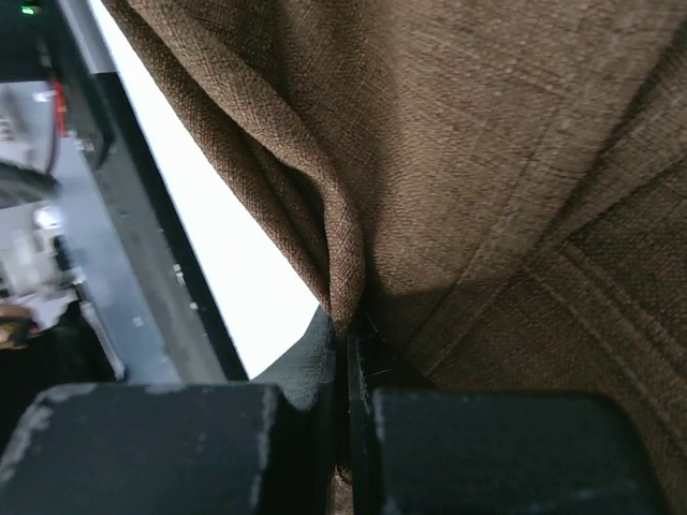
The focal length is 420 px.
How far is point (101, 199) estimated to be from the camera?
1.275 feet

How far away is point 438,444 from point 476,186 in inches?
2.97

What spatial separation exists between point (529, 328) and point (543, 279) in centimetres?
1.4

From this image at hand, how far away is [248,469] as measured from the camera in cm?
3.1

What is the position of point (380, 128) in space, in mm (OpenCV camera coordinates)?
(8, -35, 111)

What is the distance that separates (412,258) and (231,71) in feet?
0.227

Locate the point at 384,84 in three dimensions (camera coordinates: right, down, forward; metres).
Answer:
(0.009, -0.044, 0.106)

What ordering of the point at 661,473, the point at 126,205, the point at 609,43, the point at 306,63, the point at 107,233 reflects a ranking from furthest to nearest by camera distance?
1. the point at 107,233
2. the point at 126,205
3. the point at 306,63
4. the point at 661,473
5. the point at 609,43

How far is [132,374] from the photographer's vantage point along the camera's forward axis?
1.813 feet

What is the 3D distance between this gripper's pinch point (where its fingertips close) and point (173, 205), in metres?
0.189

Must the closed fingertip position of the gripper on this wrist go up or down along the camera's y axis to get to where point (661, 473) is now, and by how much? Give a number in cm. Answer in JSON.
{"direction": "down", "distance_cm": 3.1}

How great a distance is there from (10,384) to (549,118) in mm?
1110

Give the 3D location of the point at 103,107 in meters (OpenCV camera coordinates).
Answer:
(-0.181, -0.112, 0.305)

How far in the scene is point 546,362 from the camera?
0.341 ft

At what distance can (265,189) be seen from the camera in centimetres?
12.8

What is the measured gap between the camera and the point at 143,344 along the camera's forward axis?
44.8 centimetres

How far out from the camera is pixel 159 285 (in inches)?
13.31

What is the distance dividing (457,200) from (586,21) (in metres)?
0.043

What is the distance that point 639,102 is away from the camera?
0.072 meters

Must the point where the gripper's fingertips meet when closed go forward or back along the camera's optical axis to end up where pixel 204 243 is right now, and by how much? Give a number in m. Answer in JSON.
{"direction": "forward", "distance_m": 0.107}

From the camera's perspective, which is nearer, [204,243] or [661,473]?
[661,473]

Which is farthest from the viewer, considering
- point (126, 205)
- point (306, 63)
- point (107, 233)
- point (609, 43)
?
point (107, 233)

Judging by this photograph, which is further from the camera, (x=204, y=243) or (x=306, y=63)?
(x=204, y=243)

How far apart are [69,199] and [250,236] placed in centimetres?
43.6

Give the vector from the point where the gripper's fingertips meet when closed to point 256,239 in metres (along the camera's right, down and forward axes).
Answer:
(-0.046, -0.027, 0.060)

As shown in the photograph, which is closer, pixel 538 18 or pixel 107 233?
pixel 538 18

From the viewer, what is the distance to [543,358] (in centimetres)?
10.4
